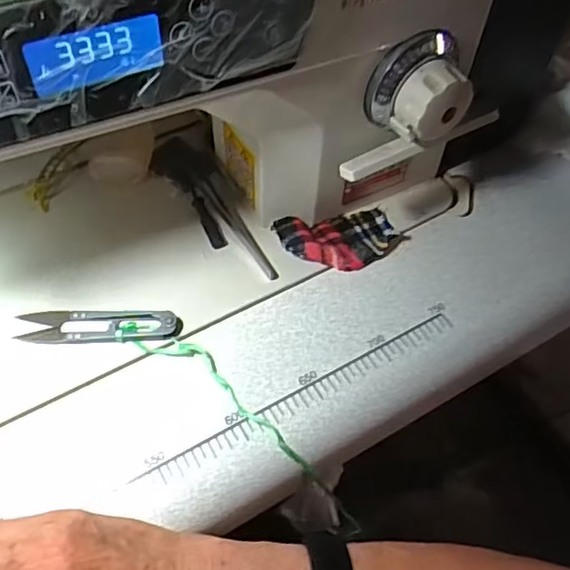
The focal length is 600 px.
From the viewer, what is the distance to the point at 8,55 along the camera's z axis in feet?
0.77

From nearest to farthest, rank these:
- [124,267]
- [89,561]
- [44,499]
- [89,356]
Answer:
[89,561] → [44,499] → [89,356] → [124,267]

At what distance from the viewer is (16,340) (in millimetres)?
369

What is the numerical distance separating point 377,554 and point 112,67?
0.863ft

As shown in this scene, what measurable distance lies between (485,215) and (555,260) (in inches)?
2.24

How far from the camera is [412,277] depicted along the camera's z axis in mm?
402

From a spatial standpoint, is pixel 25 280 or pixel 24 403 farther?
pixel 25 280

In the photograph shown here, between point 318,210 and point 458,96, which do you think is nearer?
point 458,96

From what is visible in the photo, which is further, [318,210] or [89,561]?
[318,210]

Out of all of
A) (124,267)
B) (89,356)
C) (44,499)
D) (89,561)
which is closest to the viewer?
(89,561)

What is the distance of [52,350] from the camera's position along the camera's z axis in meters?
0.36

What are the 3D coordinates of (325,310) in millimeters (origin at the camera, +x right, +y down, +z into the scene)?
(26, 16, 388)

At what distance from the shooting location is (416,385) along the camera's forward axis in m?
0.37

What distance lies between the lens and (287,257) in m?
0.41

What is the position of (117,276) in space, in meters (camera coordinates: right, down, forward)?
(-0.111, -0.006, 0.400)

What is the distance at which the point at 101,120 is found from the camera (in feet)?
0.90

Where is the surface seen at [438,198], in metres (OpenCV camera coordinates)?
(0.113, -0.063, 0.444)

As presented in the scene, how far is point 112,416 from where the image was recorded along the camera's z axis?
0.34 meters

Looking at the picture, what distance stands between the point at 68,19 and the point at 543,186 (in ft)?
1.11

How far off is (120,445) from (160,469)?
28 mm

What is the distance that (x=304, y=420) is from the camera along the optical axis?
346 mm

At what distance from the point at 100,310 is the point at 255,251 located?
0.356 ft

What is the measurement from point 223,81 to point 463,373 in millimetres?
226
